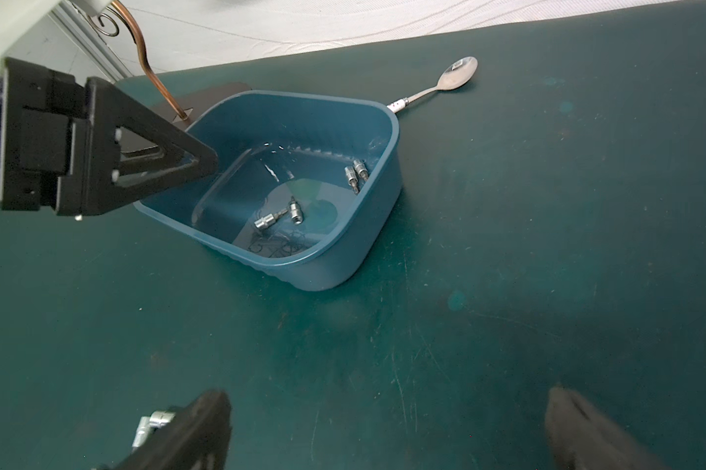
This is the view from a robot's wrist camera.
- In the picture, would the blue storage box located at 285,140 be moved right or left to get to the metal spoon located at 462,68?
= right
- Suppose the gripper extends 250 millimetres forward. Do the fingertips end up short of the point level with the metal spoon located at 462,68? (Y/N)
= Y
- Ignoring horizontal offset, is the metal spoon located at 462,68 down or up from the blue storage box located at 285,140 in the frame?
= up
